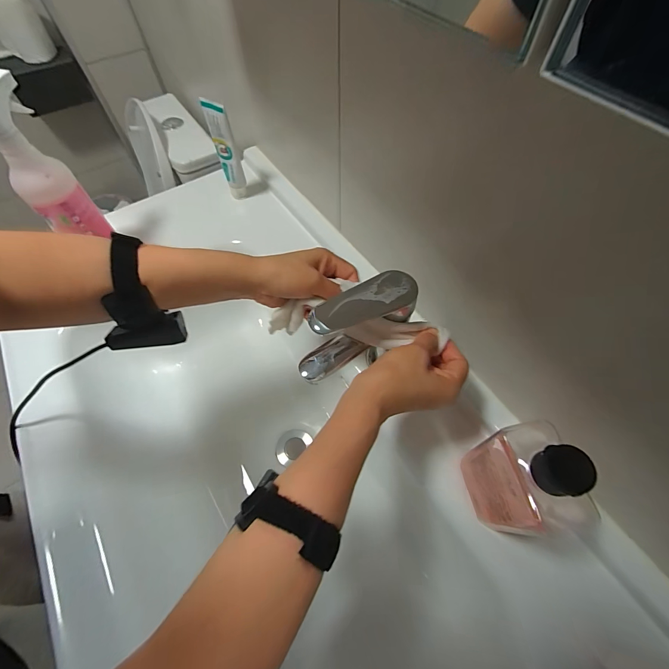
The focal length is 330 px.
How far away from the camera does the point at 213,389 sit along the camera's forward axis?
1.885 feet

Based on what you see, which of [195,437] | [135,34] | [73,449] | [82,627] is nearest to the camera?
[82,627]

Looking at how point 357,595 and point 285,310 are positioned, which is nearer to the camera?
point 285,310

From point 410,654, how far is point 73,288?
0.538m

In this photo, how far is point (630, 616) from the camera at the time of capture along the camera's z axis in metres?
0.301

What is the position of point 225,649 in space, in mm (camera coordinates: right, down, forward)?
(-58, 169, 179)

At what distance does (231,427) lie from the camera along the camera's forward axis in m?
0.547

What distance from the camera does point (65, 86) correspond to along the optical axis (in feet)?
3.534

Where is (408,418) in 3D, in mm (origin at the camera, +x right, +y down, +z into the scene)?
(103, 118, 468)

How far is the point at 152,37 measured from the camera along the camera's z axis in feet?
3.299

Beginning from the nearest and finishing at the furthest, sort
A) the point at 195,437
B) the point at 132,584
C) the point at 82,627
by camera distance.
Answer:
the point at 82,627 < the point at 132,584 < the point at 195,437

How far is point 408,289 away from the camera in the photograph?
0.305 meters

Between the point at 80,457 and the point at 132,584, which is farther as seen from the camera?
the point at 80,457

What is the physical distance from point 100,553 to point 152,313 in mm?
317

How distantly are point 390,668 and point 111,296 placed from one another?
51.2 centimetres

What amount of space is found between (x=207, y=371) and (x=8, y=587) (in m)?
0.344

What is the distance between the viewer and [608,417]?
0.507 meters

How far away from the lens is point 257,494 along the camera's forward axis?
0.247 metres

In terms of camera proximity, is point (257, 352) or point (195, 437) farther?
point (257, 352)

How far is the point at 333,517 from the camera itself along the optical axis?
0.752 ft

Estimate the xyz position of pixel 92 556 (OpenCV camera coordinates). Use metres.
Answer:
(-0.288, 0.264, 0.397)

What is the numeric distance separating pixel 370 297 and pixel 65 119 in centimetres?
145.4
